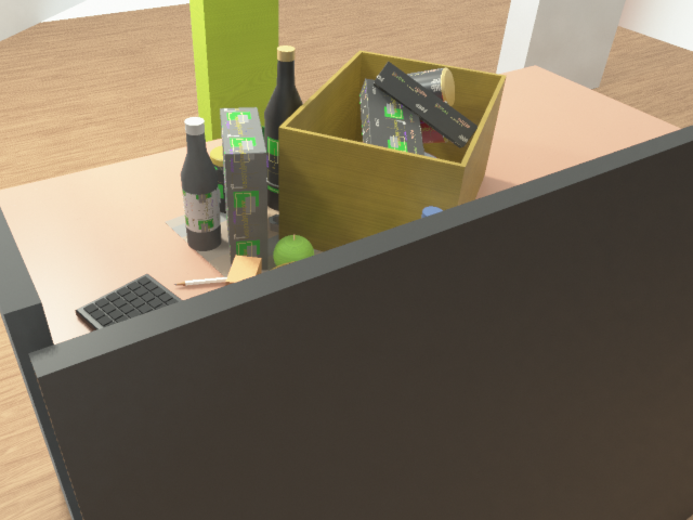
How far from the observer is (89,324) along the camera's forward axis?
0.943 meters

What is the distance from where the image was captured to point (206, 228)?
1091mm

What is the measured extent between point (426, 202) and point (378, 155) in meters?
0.104

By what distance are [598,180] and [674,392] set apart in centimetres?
63.3

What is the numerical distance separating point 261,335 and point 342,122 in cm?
97.4

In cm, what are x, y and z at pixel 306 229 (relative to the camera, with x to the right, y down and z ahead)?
(-6.9, -5.4, 112.3)

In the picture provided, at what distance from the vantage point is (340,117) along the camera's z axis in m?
1.299

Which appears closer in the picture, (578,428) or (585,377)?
(585,377)

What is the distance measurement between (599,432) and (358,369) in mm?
574

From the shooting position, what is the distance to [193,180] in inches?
40.70

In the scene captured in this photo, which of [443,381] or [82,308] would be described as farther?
[82,308]

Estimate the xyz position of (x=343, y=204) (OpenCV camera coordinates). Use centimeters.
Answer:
(-0.5, -9.2, 106.7)

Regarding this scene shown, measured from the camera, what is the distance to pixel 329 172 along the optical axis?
1042mm

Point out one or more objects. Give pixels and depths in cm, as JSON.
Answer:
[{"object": "bottle", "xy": [199, 191], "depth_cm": 104.5}, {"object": "box", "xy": [245, 183], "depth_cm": 97.9}]

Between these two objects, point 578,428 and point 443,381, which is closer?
point 443,381

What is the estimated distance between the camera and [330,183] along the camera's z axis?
1053mm

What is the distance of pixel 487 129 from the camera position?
1.168 metres

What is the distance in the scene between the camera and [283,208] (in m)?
1.116
